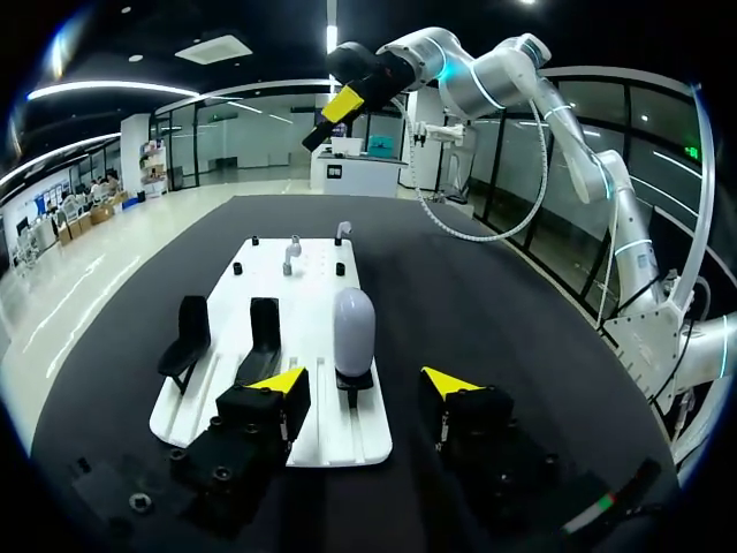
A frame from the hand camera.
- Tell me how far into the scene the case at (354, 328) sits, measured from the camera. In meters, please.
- Around 0.119 meters.
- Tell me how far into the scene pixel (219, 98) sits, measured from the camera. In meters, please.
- Around 3.367 meters.
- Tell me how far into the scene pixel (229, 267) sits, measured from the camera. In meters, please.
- Around 0.263 meters.
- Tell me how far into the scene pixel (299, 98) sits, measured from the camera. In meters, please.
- Around 3.695 meters.
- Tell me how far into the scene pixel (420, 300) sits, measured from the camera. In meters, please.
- Around 0.252 meters.
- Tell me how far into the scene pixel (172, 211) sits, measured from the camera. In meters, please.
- Around 2.682 meters.
